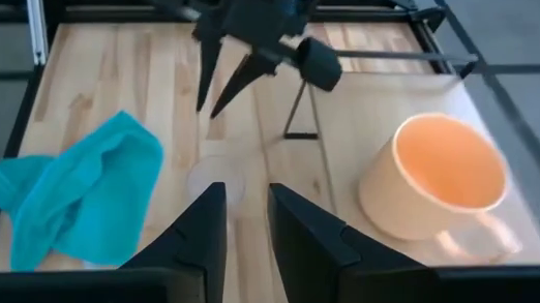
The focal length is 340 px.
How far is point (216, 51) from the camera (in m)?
0.300
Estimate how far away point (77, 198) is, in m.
0.448
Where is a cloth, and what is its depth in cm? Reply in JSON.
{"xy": [73, 197], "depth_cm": 44.7}
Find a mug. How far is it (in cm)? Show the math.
Pixel: (435, 182)
Opposite edges: (431, 238), (469, 126)
Size in pixels = sqrt((469 - 431)**2 + (238 - 126)**2) = 118 px
Real size ~ 9.8 cm
Distance = focal length * real size / size in pixels = 340 * 9.8 / 118 = 28.2 cm
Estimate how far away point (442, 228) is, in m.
0.268
